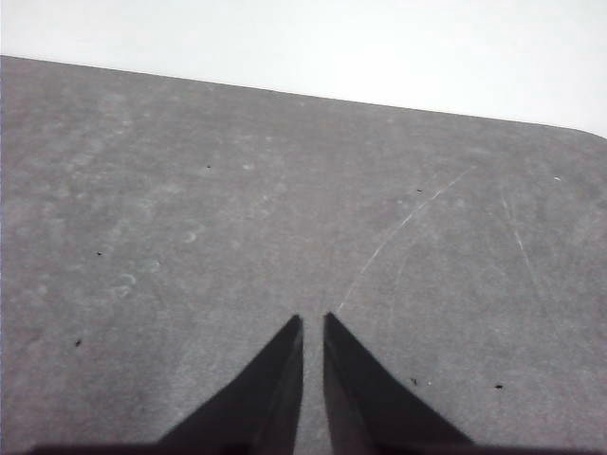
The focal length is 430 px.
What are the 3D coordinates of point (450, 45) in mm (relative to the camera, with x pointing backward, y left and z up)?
(-651, -212, 274)

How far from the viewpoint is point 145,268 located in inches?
11.96

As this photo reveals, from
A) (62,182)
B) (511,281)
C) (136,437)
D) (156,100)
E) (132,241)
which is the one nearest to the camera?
(136,437)

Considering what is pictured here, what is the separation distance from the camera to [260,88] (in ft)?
2.236

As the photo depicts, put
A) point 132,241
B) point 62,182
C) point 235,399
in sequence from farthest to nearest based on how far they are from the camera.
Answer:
1. point 62,182
2. point 132,241
3. point 235,399

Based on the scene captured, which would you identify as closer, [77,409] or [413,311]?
[77,409]

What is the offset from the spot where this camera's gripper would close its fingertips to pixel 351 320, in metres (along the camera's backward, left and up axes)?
(-0.167, -0.026, -0.035)

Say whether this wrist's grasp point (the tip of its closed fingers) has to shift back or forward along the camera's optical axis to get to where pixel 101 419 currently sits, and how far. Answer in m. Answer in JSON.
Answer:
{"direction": "forward", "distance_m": 0.088}

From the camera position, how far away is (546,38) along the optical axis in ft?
2.124

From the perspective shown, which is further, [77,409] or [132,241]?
[132,241]

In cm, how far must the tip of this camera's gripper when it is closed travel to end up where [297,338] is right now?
1.9

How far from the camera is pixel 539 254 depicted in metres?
0.394

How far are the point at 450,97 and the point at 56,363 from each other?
654 mm

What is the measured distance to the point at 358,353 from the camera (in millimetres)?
97

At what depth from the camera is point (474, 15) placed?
2.059ft

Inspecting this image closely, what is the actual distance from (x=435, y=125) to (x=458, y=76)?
0.092 metres

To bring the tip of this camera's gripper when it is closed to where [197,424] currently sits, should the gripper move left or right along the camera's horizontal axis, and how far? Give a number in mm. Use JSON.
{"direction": "left", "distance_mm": 20}

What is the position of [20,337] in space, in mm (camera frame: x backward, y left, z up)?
(-242, 164, -63)

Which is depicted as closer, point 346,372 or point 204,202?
point 346,372

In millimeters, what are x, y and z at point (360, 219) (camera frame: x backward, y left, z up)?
(-402, -47, 6)

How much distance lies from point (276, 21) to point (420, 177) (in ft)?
1.073

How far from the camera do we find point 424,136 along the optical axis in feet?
2.008

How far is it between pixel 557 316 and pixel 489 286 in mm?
51

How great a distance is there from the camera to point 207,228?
35.4cm

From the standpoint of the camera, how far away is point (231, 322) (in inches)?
10.79

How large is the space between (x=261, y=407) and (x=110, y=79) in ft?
2.178

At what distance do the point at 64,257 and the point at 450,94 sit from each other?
0.605m
